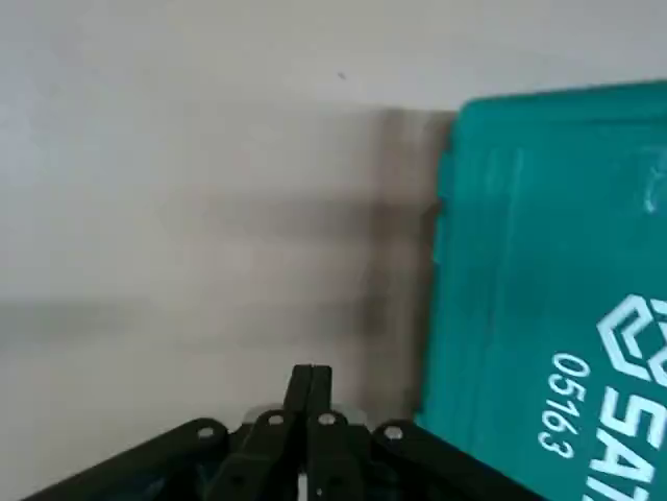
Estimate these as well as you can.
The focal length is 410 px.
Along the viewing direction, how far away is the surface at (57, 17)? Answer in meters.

About 0.221 m from the camera.

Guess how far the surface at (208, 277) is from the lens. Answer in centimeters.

It's 28.1 cm away.

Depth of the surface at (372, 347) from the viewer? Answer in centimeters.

That's 34.1 cm.

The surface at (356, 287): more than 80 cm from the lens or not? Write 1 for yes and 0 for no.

0

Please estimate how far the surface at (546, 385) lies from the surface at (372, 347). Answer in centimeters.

roughly 14.6 cm

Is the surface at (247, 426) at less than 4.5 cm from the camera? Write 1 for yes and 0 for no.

0

